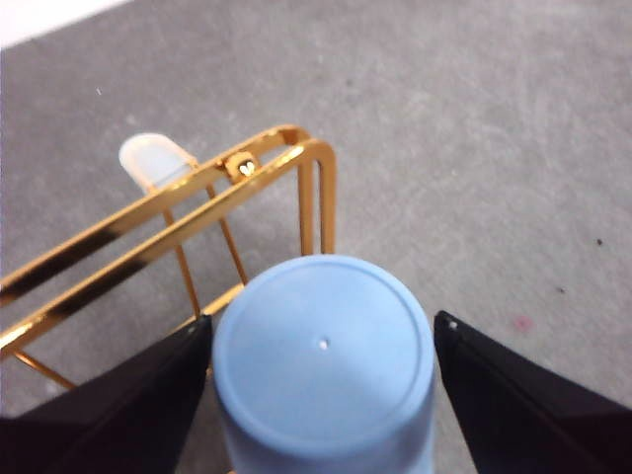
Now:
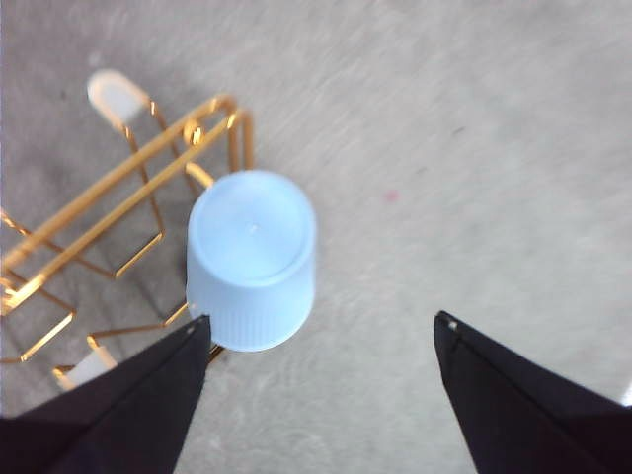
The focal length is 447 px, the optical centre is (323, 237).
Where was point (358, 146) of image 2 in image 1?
[466, 262]
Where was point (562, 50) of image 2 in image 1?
out of view
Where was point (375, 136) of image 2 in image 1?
[487, 250]
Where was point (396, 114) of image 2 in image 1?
[510, 224]
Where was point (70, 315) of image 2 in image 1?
out of view
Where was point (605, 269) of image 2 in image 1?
out of view
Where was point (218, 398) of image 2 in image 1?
out of view
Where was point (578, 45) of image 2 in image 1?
out of view
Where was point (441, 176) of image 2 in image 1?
[588, 298]
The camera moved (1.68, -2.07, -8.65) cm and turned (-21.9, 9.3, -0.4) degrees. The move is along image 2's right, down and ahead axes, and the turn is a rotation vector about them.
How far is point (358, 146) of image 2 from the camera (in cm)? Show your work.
In image 1: (466, 262)
Lens distortion: small
Corrected for the turn = (466, 262) rotated by (21.9, -9.3, 0.4) degrees = (394, 89)
Parallax in y = 89 − 146 = -57 px
Pixels from centre = 89 − 237 = -148 px
Depth = (focal length × move down − pixels from centre × move ahead) ÷ parallax = (447 × (-2.07) − (-148) × (-8.65)) ÷ (-57) = (-925.29 − 1280.2) ÷ (-57) = -2205.49 ÷ (-57) = 38.7 cm
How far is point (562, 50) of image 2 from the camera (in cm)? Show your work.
In image 1: out of view, so can't triangulate
Depth by eye ≈ 43.5 cm
